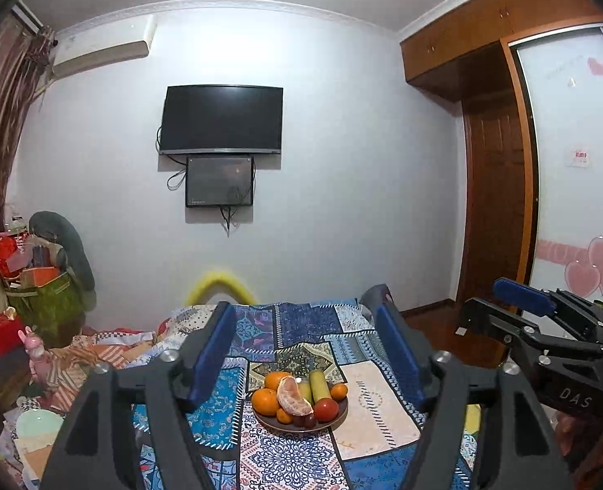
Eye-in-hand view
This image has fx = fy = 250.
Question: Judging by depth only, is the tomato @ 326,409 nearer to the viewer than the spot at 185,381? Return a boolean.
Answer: False

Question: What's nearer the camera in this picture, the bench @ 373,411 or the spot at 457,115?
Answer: That would be the bench @ 373,411.

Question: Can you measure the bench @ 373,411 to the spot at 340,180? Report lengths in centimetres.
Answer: Approximately 143.3 centimetres.

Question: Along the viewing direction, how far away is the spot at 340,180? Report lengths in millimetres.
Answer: It's about 1634 millimetres away.

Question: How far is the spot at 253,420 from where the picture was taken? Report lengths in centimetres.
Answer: It's 40.1 centimetres away.

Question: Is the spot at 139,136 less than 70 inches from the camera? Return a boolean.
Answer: True

